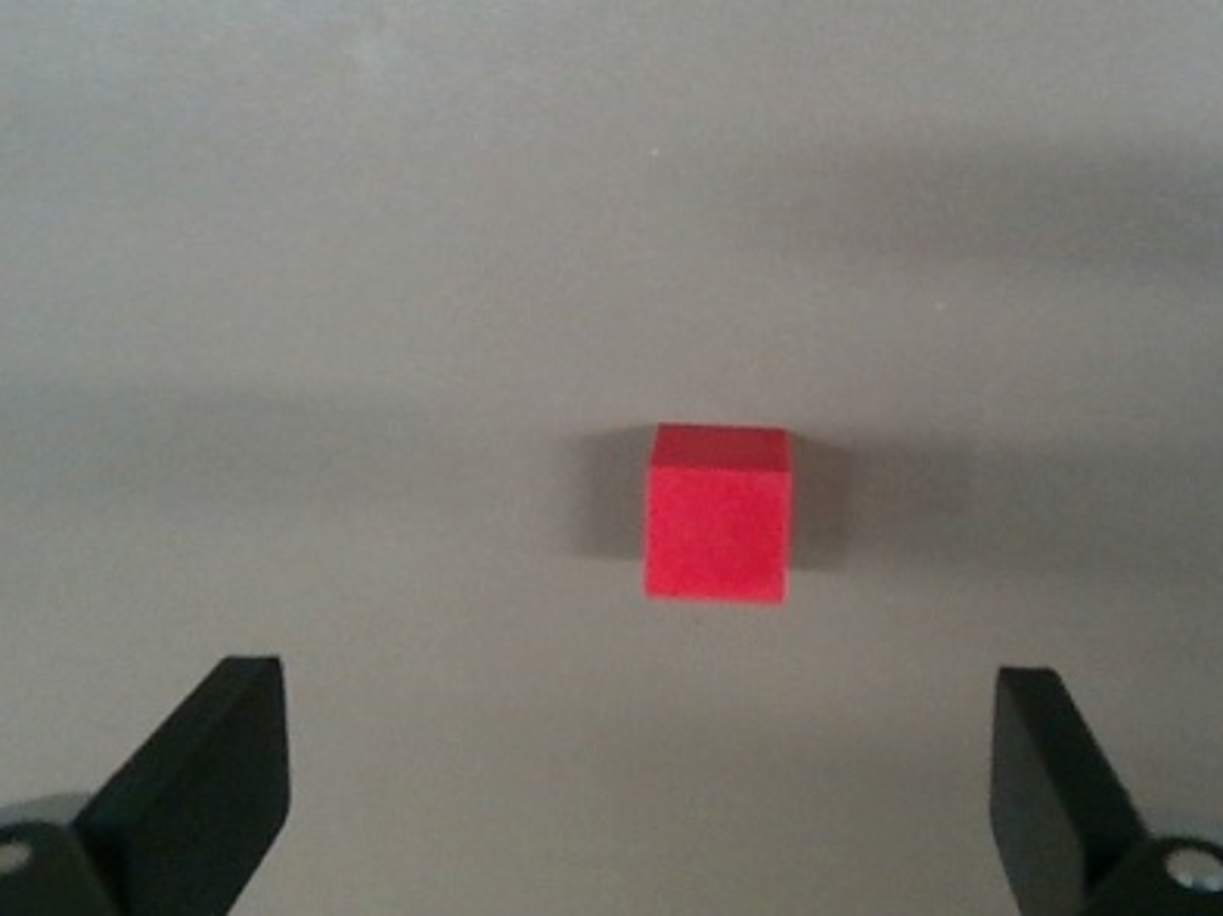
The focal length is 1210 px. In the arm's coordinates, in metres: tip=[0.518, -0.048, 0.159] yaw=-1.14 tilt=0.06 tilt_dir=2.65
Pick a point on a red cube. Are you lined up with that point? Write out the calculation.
Red cube: pixel (718, 482)
Spot straight below the gripper: (696, 493)
Error right in the picture ≈ 0.005 m
Error up in the picture ≈ 0.003 m
Picture right, in the arm's axes = (cos(yaw), sin(yaw)) = (cos(-1.14), sin(-1.14)) = (0.418, -0.909)
Picture up, in the arm's axes = (-sin(yaw), cos(yaw)) = (0.909, 0.418)
Move = error right × picture right + error up × picture up = 0.005 × (0.418, -0.909) + 0.003 × (0.909, 0.418) = (0.005, -0.003) m
Target = tip + move = (0.518, -0.048) + (0.005, -0.003) = (0.523, -0.051) m
Distance to move = √(0.005² + (-0.003)²) = 0.006 m
Lined up (within 0.02 m)? 0.006 < 0.02, so yes
